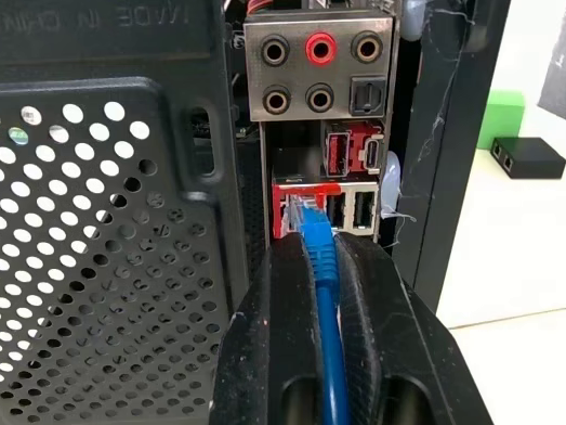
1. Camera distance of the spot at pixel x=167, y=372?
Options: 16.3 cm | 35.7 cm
16.3 cm
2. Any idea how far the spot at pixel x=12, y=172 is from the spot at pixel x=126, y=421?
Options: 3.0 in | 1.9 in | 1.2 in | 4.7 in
4.7 in
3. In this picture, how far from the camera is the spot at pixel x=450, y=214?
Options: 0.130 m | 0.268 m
0.130 m
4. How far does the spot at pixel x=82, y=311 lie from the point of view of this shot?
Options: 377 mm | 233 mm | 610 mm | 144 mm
144 mm
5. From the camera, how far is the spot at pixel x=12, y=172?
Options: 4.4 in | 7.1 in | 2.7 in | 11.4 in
4.4 in
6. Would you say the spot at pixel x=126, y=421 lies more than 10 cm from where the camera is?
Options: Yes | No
Yes
